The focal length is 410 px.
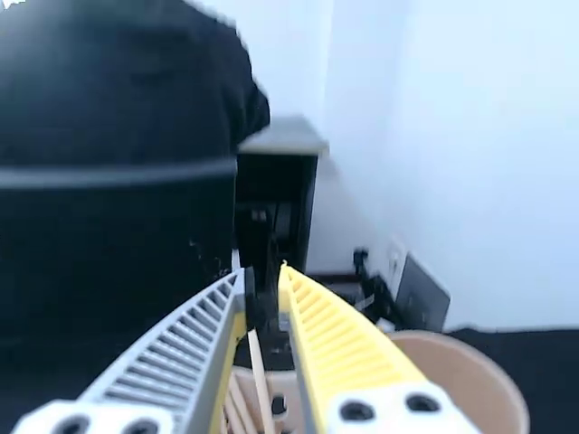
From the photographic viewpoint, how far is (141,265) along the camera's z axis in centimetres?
47.3

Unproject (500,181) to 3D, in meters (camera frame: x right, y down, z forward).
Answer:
(0.515, -0.070, 0.963)

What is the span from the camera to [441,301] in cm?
124.7

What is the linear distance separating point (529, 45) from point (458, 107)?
260mm

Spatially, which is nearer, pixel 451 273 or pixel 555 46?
pixel 555 46

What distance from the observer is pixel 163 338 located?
0.095 metres

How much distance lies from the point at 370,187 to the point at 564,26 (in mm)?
918

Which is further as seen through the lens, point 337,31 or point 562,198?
point 337,31

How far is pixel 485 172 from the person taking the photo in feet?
3.319

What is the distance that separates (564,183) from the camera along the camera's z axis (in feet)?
2.600

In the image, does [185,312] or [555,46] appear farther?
[555,46]

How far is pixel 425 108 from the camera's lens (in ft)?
4.100

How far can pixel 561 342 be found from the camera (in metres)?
0.529

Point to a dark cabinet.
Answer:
(276, 203)

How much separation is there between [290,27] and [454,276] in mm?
1008

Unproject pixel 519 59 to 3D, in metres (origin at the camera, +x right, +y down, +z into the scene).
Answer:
(0.514, -0.326, 0.883)

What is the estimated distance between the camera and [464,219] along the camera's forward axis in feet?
3.620

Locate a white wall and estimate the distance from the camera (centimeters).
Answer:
(470,136), 105.8 centimeters
